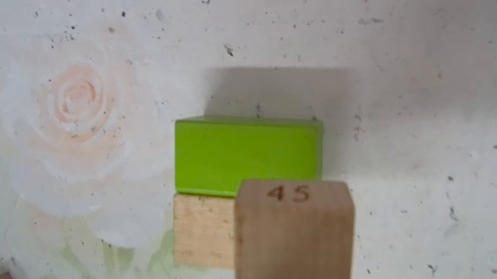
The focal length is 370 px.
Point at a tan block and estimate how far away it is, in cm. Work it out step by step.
Pixel: (201, 229)
Endpoints: (204, 197), (204, 267)
Span in the image = 267 - 197 = 70 px
Actual span ~ 2.9 cm
Distance from the camera = focal length * actual span / span in the image = 370 * 2.9 / 70 = 15.3 cm
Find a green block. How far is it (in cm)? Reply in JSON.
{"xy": [247, 155], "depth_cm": 15.1}
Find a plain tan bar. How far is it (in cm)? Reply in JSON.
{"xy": [292, 264], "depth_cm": 7.7}
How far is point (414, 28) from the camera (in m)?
0.164
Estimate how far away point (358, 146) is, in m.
0.172
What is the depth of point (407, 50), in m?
0.165
